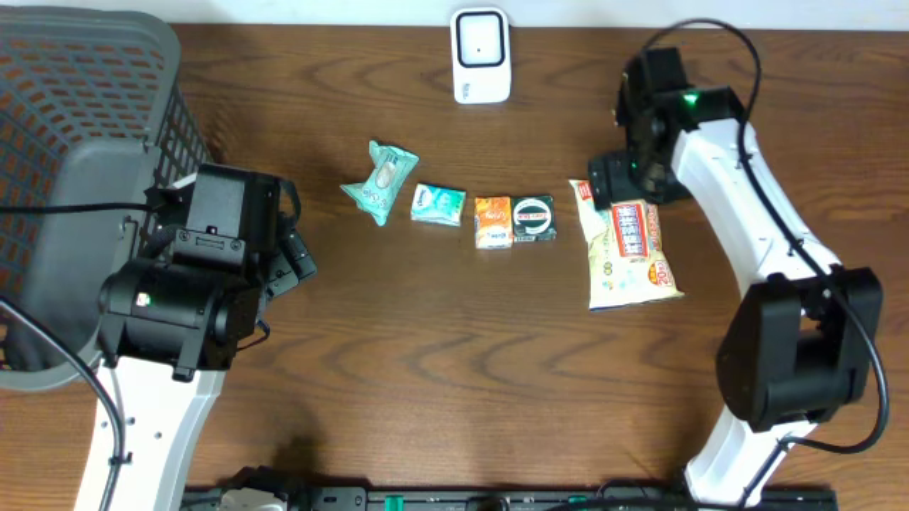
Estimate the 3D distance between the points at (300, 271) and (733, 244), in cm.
38.5
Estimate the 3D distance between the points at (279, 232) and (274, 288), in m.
0.057
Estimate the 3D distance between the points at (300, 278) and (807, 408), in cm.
44.4
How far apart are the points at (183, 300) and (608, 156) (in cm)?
54.1
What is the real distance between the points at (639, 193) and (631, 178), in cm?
2.2
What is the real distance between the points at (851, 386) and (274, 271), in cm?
48.2
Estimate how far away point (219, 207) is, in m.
0.456
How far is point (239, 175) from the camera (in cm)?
45.5
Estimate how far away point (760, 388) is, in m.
0.480
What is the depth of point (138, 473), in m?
0.387
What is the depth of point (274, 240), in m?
0.587
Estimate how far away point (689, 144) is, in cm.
57.2
